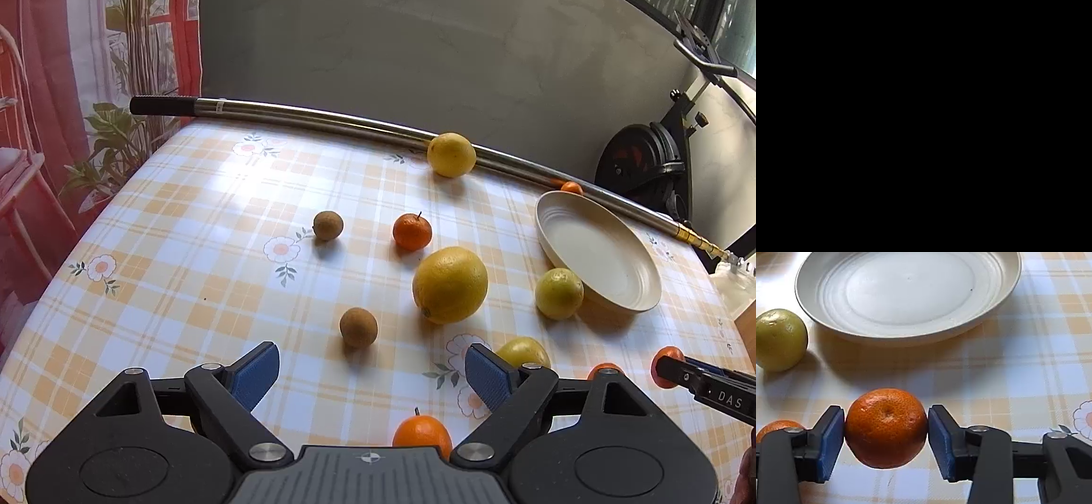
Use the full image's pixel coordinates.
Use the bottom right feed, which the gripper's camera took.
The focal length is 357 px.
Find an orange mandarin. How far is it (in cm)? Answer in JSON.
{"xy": [886, 428], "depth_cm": 12.4}
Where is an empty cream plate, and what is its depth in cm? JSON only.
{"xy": [910, 278], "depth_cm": 32.1}
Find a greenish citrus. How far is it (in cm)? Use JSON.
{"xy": [776, 340], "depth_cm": 24.4}
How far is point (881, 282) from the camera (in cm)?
32.3
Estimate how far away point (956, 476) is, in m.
0.092
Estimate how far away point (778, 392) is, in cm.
25.0
